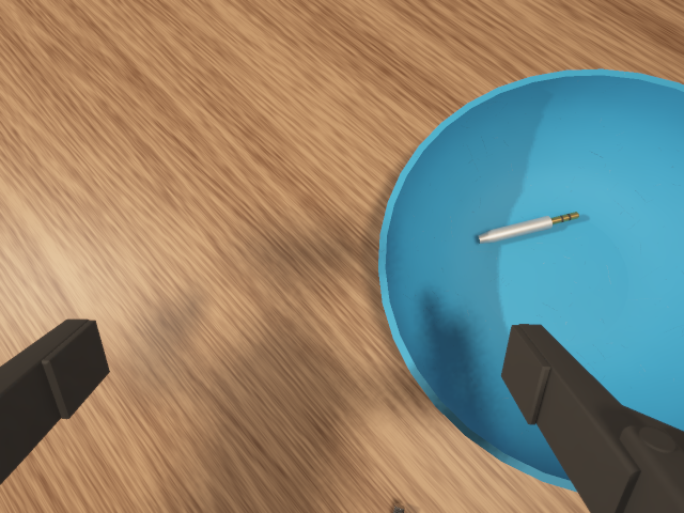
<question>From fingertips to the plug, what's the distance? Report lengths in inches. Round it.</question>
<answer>5</answer>
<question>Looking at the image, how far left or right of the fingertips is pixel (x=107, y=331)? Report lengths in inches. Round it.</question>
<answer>left: 5</answer>
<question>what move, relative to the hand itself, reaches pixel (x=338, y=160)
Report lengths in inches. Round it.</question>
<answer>right: 0, then up: 1, then forward: 6</answer>
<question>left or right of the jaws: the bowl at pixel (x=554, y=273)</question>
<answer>right</answer>
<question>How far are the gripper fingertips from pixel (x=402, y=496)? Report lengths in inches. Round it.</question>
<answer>5</answer>
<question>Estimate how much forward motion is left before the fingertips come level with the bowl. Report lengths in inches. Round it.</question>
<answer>3</answer>
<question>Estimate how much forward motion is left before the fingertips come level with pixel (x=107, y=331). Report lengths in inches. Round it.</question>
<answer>4</answer>
